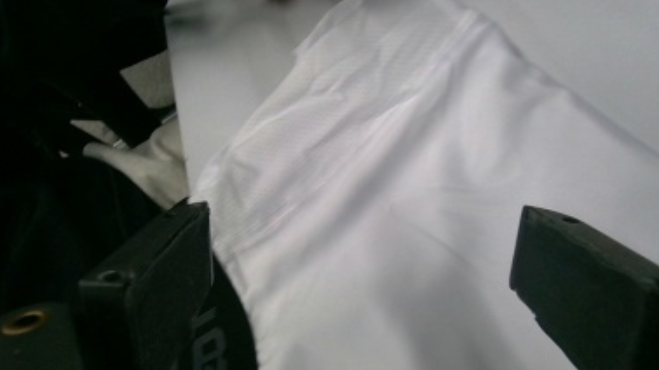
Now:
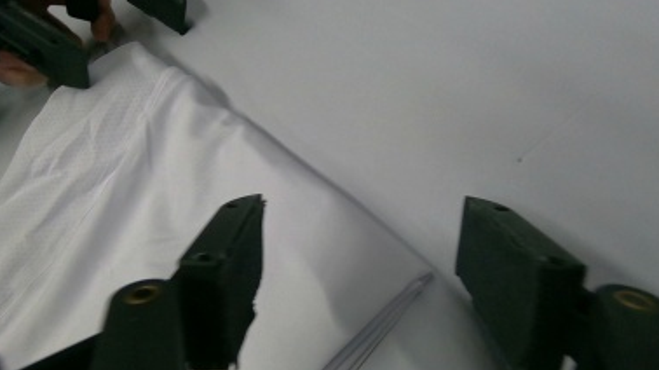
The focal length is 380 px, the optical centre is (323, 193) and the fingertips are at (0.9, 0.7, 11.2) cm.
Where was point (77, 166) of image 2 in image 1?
[359, 93]
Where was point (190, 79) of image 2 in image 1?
[494, 25]
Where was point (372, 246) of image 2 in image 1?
out of view
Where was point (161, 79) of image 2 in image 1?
[464, 19]
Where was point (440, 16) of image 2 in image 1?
out of view
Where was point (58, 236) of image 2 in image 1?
[331, 159]
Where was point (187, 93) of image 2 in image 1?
[496, 40]
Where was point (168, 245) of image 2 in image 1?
[465, 197]
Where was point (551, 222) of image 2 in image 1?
out of view
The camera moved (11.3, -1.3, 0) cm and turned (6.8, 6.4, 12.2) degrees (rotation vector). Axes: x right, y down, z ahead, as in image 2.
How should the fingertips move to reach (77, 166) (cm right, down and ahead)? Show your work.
Match in image 1: (359, 93)
Lens distortion: small
Without the rotation = (359, 93) rotated by (-6.8, -6.4, -12.2) degrees = (300, 139)
Parallax in x = 300 − 77 = 223 px
Pixels from centre = 300 − 323 = -23 px
Depth = (focal length × move right − pixels from centre × move ahead) ÷ parallax = (380 × 11.3 − (-23) × 0) ÷ 223 = (4294 − 0) ÷ 223 = 4294 ÷ 223 = 19.3 cm
Right of the camera ≈ -12.7 cm
Down from the camera ≈ -1.4 cm
Offset = (right, down, depth) − fingertips = (-12.7, -1.4, 19.3) − (0.9, 0.7, 11.2) = (-13.6, -2.1, 8.1) cm
If I closed now, would that point be between the fingertips? no
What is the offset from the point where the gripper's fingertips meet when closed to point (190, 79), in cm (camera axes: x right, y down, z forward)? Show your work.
Match in image 1: (494, 25)
Lens distortion: small
Without the rotation = (494, 25) rotated by (-6.8, -6.4, -12.2) degrees = (408, 56)
Parallax in x = 408 − 190 = 218 px
Pixels from centre = 408 − 323 = 85 px
Depth = (focal length × move right − pixels from centre × move ahead) ÷ parallax = (380 × 11.3 − 85 × 0) ÷ 218 = (4294 − 0) ÷ 218 = 4294 ÷ 218 = 19.7 cm
Right of the camera = (x − centre x) × depth ÷ focal length = (190 − 323) × 19.7 ÷ 380 = -6.9 cm
Down from the camera = (y − centre y) × depth ÷ focal length = (79 − 193) × 19.7 ÷ 380 = -5.9 cm
Offset = (right, down, depth) − fingertips = (-6.9, -5.9, 19.7) − (0.9, 0.7, 11.2) = (-7.8, -6.6, 8.5) cm
If I closed now, would that point be between the fingertips? no
